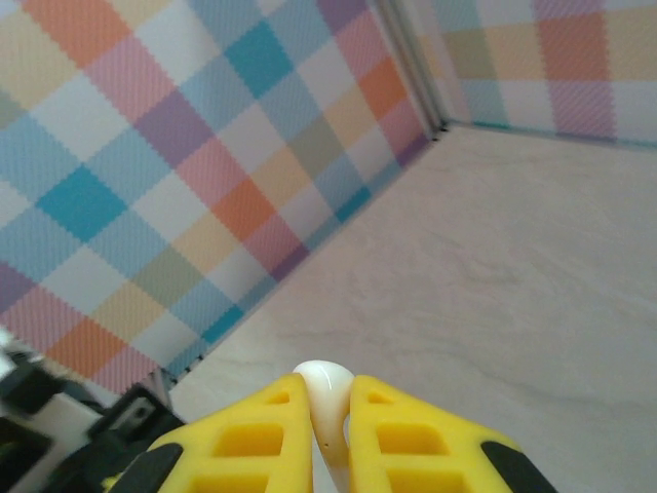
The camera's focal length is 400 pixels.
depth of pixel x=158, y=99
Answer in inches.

roughly 23.2 inches

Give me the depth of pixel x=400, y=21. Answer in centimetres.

roughly 70.8 centimetres

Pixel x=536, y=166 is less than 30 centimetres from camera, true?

no

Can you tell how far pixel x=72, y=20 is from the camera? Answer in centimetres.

roughly 51.3 centimetres

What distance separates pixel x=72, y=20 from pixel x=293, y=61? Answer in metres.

roughly 0.312 metres

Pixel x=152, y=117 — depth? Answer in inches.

roughly 23.4 inches

